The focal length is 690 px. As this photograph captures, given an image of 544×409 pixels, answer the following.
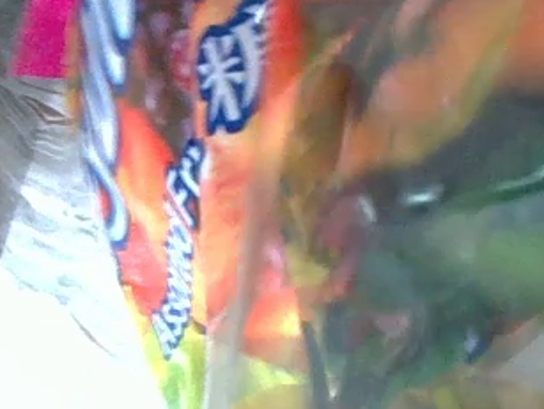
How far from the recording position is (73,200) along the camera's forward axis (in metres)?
0.26

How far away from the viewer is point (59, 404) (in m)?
0.28

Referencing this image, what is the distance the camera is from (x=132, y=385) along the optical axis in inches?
10.12

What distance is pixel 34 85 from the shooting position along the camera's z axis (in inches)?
10.10

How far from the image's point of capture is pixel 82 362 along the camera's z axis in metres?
0.27

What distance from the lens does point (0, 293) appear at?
28.8cm

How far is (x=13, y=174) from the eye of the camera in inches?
10.69

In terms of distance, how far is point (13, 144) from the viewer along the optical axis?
26.9cm

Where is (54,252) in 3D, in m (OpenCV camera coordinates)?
(-0.077, 0.017, 0.267)

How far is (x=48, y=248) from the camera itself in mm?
268
